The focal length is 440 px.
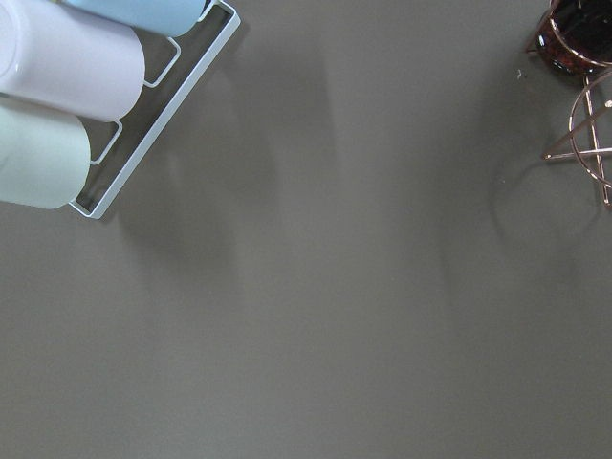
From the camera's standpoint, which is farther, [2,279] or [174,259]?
[2,279]

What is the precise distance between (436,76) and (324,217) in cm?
15.2

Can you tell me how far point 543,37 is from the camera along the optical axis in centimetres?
34.0

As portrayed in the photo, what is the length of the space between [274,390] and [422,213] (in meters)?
0.19

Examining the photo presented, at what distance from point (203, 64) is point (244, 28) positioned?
51 mm

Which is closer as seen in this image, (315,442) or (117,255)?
(315,442)

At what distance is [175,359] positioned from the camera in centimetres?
39.0

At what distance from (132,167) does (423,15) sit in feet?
0.96

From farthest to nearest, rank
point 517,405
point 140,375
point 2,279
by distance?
point 2,279, point 140,375, point 517,405

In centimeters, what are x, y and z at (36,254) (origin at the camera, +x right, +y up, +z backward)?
(-25.6, -2.2, -42.1)

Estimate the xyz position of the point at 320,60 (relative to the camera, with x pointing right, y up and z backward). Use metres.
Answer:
(0.013, 0.152, -0.394)

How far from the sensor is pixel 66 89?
287 mm

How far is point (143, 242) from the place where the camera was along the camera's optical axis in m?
0.41

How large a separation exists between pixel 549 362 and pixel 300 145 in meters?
0.27

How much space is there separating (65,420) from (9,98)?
283 mm

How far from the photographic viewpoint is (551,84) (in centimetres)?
36.1

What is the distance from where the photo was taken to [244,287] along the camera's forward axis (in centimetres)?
38.6

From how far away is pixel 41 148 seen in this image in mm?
293

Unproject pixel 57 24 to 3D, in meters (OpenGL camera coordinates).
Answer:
(-0.152, 0.127, -0.271)

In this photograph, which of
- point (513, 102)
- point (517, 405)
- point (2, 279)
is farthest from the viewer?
point (2, 279)

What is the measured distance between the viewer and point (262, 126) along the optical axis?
39.7 centimetres

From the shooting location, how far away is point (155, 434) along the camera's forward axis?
38.6cm

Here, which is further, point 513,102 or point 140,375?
point 140,375
